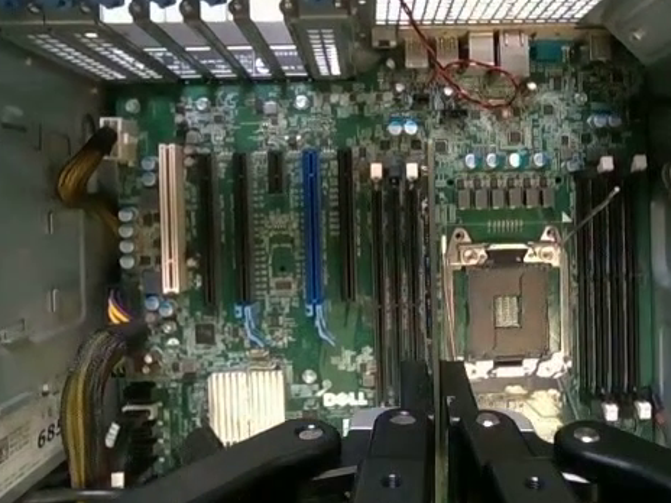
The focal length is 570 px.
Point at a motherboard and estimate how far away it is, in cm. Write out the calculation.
Pixel: (323, 233)
Edges: (121, 276), (634, 231)
Size in the image = √((634 − 121)² + (276 − 231)²) = 515 px
True size ≈ 31.2 cm
Distance = focal length × true size ÷ size in the image = 570 × 31.2 ÷ 515 = 34.5 cm
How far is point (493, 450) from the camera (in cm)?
9.9
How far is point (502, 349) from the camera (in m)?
0.347
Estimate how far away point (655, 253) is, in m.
0.349
